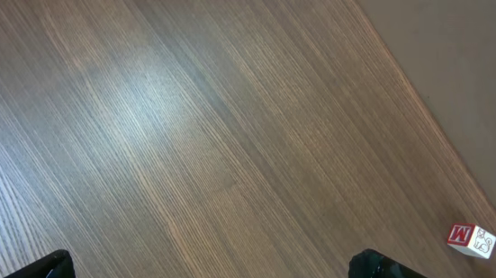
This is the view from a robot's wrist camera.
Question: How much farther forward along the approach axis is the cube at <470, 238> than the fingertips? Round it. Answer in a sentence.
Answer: The cube at <470, 238> is 20 cm ahead.

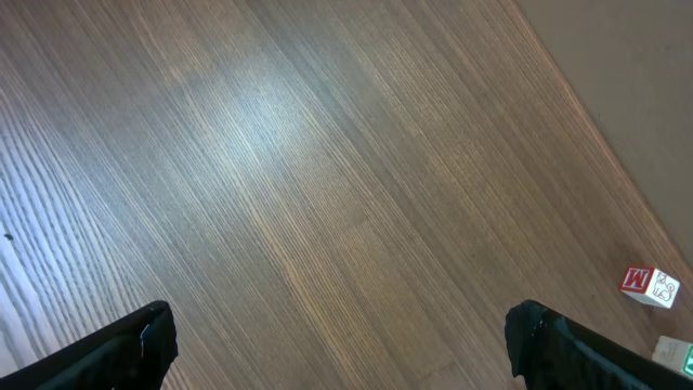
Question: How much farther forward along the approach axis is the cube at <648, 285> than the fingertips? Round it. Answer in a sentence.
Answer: The cube at <648, 285> is 20 cm ahead.

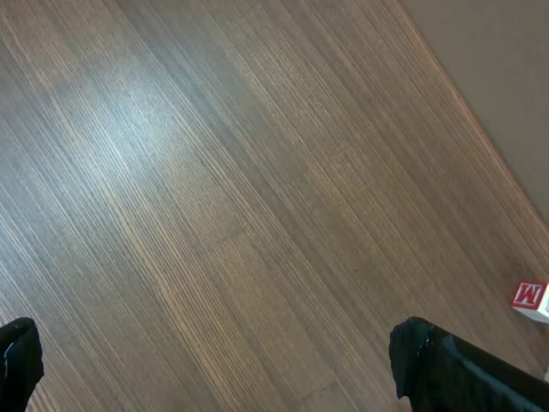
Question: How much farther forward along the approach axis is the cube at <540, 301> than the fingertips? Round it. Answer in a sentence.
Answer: The cube at <540, 301> is 20 cm ahead.

